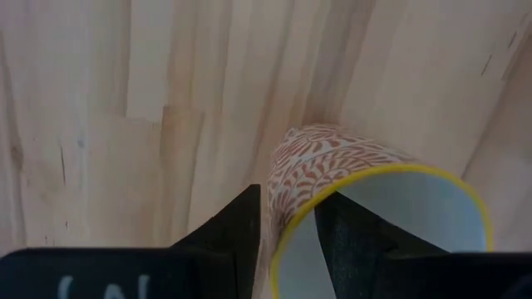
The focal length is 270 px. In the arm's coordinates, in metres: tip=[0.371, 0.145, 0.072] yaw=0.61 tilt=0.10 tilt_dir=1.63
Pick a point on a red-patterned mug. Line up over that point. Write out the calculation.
Red-patterned mug: at (349, 179)
Spot straight below the gripper: (292, 199)
Error right in the image ≈ 0.018 m
Error up in the image ≈ 0.013 m
Image right, in the arm's axes = (cos(yaw), sin(yaw)) = (cos(0.61), sin(0.61)) = (0.820, 0.573)
Image up, in the arm's axes = (-sin(yaw), cos(yaw)) = (-0.573, 0.820)
Move = error right × image right + error up × image up = 0.018 × (0.820, 0.573) + 0.013 × (-0.573, 0.820) = (0.007, 0.021) m
New position = tip + move = (0.371, 0.145) + (0.007, 0.021) = (0.378, 0.166) m
Length of the move = √(0.007² + 0.021²) = 0.022 m
Lined up before the move (within 0.02 m)? 0.022 ≥ 0.02, so no
